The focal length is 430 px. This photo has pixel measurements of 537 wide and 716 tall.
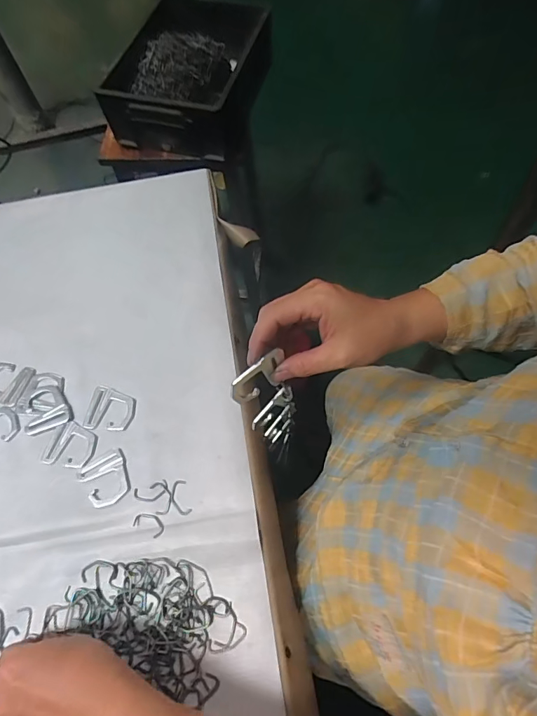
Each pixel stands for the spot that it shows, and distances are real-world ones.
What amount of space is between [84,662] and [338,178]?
1.544 meters

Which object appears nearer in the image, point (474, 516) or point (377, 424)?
point (474, 516)

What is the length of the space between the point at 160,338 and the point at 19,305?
0.617ft

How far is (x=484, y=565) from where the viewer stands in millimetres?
229

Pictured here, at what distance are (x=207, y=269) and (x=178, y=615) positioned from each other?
37.6 cm

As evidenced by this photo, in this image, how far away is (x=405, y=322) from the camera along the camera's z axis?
32.8 cm

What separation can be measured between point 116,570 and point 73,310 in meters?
0.302

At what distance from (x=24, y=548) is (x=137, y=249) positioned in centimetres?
35.8

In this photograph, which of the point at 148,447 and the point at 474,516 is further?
the point at 148,447

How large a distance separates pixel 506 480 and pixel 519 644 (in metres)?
0.079

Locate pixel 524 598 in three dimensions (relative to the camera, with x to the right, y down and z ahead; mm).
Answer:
(125, 117, 209)

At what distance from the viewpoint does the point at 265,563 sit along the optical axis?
397 millimetres

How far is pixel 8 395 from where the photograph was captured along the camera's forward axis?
1.580ft

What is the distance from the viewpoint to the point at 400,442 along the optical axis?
1.318ft

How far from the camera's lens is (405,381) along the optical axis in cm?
58.5

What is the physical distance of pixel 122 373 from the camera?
0.487m

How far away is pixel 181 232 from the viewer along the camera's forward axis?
556 millimetres

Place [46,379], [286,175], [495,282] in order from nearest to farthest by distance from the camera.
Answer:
1. [495,282]
2. [46,379]
3. [286,175]

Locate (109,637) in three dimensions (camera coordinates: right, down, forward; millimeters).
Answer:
(-140, 248, 379)

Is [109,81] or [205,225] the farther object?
[109,81]

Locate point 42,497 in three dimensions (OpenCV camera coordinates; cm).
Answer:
(-22.8, 14.1, 43.4)

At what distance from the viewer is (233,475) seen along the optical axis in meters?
0.428

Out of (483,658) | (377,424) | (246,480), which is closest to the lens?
(483,658)
